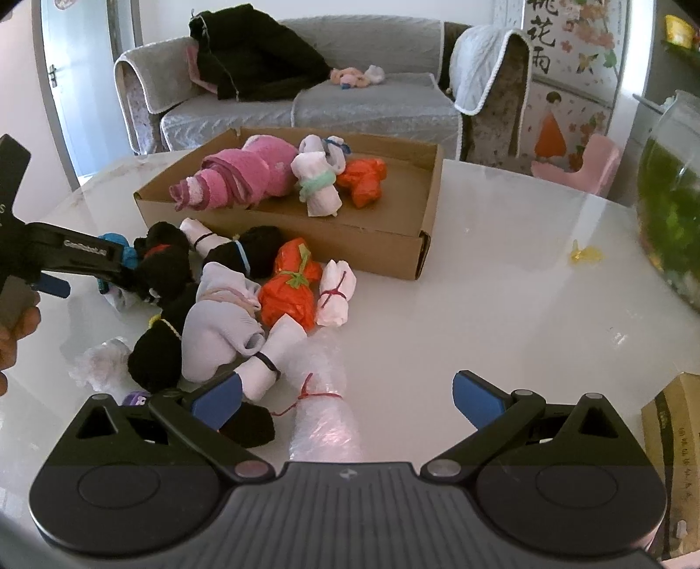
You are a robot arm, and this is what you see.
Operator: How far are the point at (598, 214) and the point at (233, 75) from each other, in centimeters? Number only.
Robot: 129.8
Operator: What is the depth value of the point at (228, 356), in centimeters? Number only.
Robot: 19.0
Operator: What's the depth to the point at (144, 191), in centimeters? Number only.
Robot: 30.9
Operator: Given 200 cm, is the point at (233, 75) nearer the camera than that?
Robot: Yes.
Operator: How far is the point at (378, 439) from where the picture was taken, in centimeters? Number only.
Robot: 18.4
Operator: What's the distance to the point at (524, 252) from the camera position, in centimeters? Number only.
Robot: 30.5
